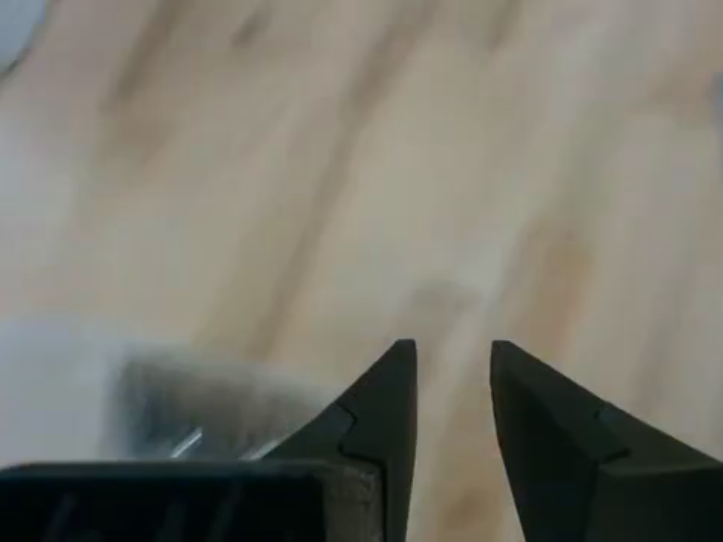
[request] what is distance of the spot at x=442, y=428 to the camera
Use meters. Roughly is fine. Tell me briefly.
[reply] That's 0.24 m.
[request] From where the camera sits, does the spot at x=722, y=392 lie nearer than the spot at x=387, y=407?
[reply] Nope.
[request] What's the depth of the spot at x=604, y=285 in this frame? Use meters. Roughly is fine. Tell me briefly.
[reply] It's about 0.25 m away.
